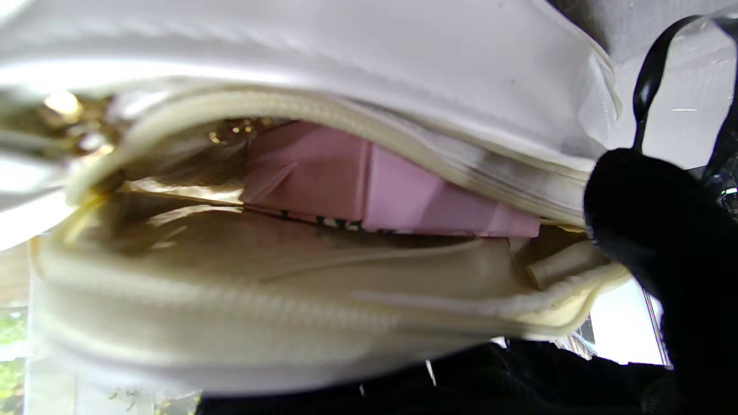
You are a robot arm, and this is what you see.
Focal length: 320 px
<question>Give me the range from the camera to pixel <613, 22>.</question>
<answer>Close to 5.2 inches.</answer>
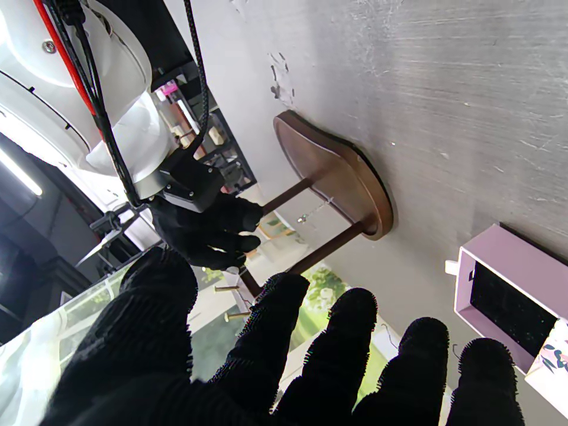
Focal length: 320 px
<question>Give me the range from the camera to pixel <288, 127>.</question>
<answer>Close to 16.4 inches.</answer>
